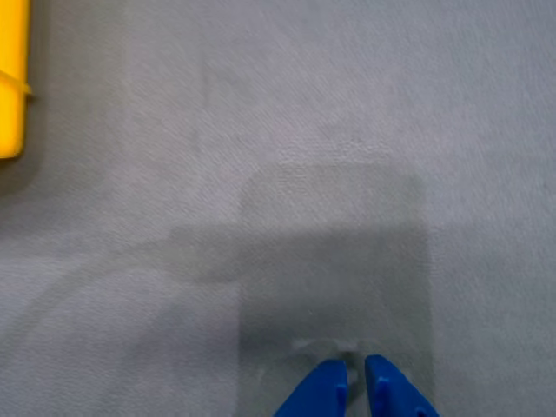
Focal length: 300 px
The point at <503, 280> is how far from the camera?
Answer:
11.3 centimetres
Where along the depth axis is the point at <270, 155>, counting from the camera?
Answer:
12.0 centimetres
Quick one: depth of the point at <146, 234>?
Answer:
11.8 centimetres
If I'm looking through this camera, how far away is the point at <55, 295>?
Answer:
11.7 centimetres
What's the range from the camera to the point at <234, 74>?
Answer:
12.3 centimetres
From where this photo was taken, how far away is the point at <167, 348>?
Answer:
11.4 centimetres
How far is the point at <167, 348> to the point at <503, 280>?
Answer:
12.9 centimetres
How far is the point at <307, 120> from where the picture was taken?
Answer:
12.1 centimetres
